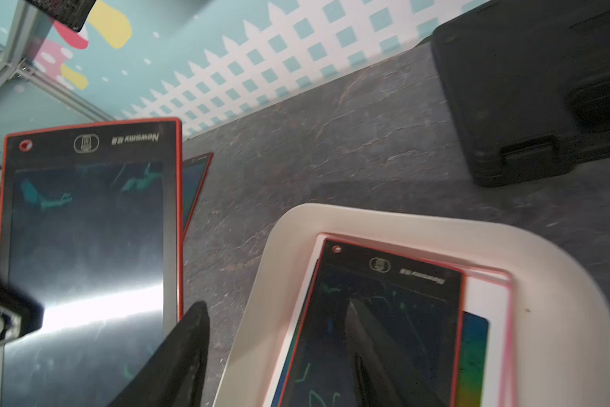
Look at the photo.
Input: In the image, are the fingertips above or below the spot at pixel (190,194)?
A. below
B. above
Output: A.
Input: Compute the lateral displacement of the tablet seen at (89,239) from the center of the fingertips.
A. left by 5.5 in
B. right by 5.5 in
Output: A.
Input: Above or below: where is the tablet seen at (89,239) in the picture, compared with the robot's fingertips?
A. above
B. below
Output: A.
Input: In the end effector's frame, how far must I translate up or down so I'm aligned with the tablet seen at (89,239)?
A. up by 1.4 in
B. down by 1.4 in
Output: B.
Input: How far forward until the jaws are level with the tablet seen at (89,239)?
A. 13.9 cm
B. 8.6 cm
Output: B.
